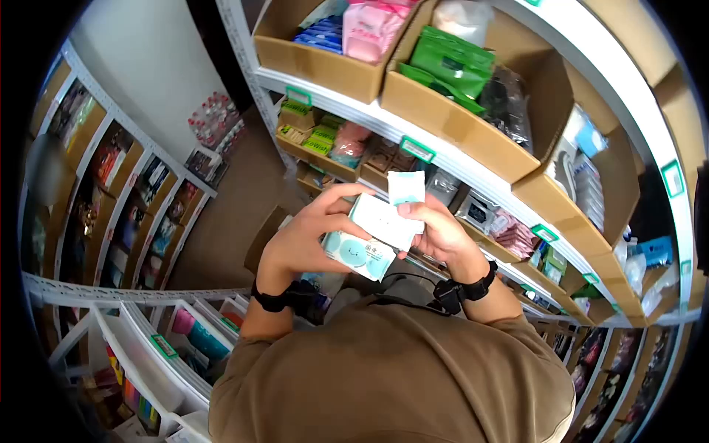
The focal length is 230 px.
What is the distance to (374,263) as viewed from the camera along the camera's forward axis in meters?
0.28

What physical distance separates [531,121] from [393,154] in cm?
44.6

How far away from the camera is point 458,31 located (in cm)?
32.2

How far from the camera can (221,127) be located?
137.6 centimetres

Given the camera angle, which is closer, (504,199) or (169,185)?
(504,199)

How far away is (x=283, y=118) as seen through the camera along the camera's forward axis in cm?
64.6

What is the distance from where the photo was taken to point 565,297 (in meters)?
0.68

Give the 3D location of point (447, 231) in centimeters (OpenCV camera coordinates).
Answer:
(10.2, 1.6, 27.7)

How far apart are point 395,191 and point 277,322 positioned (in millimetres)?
273

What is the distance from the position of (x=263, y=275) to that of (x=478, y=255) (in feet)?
1.05

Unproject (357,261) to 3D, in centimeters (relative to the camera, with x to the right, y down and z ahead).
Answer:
(-1.2, 5.4, 28.8)

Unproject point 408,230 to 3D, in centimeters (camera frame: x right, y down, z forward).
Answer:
(5.4, 1.5, 29.0)

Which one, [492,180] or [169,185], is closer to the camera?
[492,180]

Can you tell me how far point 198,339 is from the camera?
499 mm

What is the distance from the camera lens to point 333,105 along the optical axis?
0.43 meters

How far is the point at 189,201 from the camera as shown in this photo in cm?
130.4

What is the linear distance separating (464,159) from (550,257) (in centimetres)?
73.0

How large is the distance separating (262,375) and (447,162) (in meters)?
0.46

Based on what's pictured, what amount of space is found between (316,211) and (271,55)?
1.335 ft

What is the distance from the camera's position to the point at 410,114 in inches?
15.26
